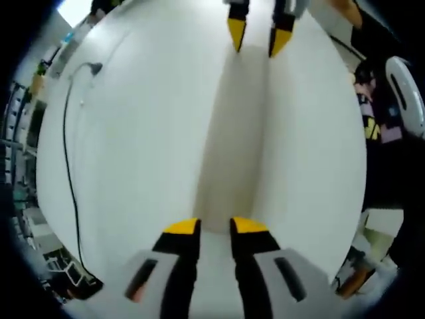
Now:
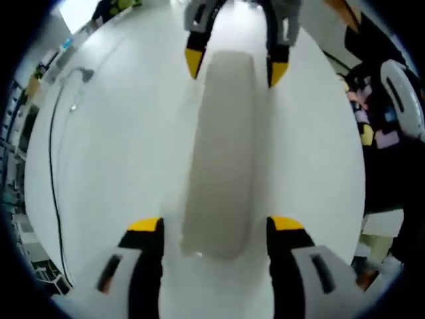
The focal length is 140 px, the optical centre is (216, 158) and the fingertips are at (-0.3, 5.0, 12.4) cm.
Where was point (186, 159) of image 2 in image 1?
[199, 151]
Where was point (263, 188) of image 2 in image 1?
[266, 184]
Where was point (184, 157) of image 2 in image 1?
[197, 149]
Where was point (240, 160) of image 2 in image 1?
[246, 154]
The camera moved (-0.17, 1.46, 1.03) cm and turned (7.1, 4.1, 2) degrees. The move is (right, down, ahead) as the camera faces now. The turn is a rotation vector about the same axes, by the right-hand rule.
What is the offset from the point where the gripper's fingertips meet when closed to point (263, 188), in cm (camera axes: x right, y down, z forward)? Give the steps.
Same point in image 1: (266, 184)
Lens distortion: small
With the camera's turn undone = (266, 184) rotated by (-7.1, -4.1, -2) degrees = (257, 200)
Disparity in y = 200 - 188 = 12 px
Pixels from centre = 200 - 158 = 42 px
Depth = (focal length · move down - pixels from centre · move ahead) / disparity = (140 · 1.46 - 42 · 1.03) / 12 = (204.4 - 43.26) / 12 = 161.14 / 12 = 13.4 cm
Right of the camera ≈ 4.8 cm
Down from the camera ≈ 3.0 cm
From the fingertips = (right, down, depth) - fingertips = (4.8, 3.0, 13.4) - (-0.3, 5.0, 12.4) = (5.1, -2.0, 1.0) cm
Between the fingers? no
